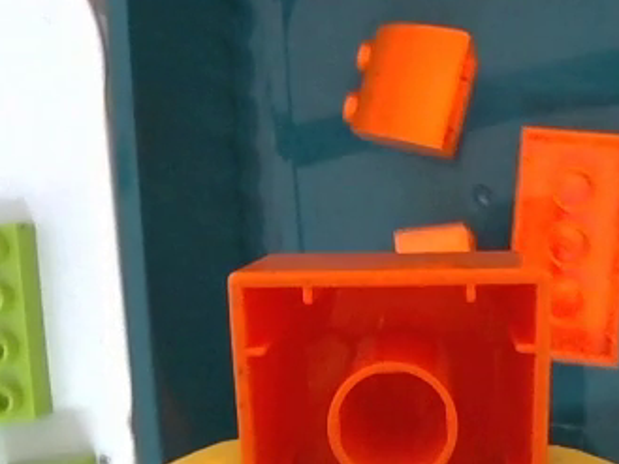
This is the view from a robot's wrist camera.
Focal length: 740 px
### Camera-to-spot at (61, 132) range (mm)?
254 mm

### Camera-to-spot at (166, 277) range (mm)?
184 mm

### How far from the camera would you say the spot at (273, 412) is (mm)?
79 mm

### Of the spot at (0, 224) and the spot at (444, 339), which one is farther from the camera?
The spot at (0, 224)

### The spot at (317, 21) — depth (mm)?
232 mm

